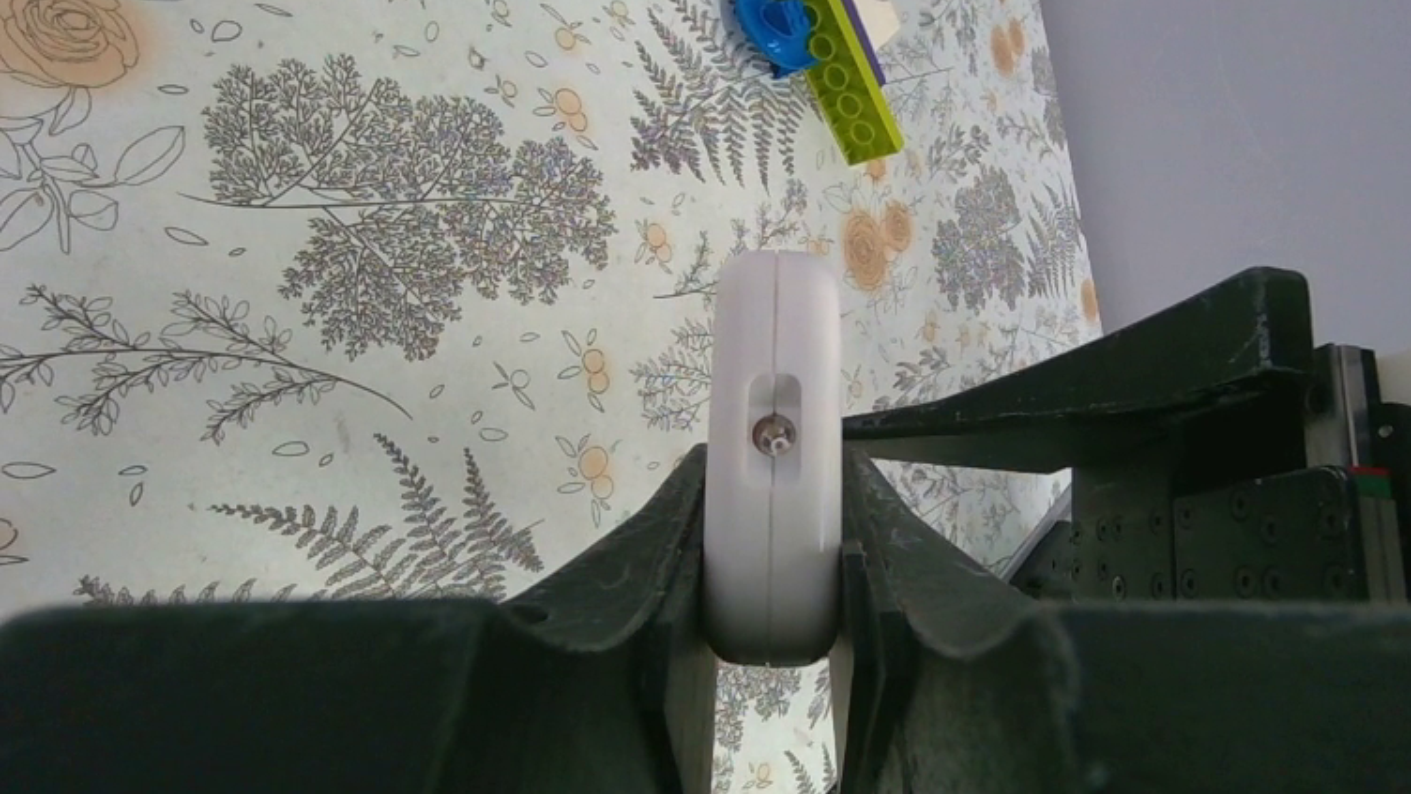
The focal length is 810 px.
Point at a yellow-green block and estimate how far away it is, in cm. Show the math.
Pixel: (843, 81)
Edges: (809, 83), (866, 58)
Apparent span = √((866 − 809)² + (83 − 58)²) = 62 px
Real span ≈ 3.3 cm
Depth = focal length × real span / apparent span = 810 × 3.3 / 62 = 43.1 cm
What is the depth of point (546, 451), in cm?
27.6
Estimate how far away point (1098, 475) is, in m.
0.215
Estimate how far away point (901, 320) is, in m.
0.469
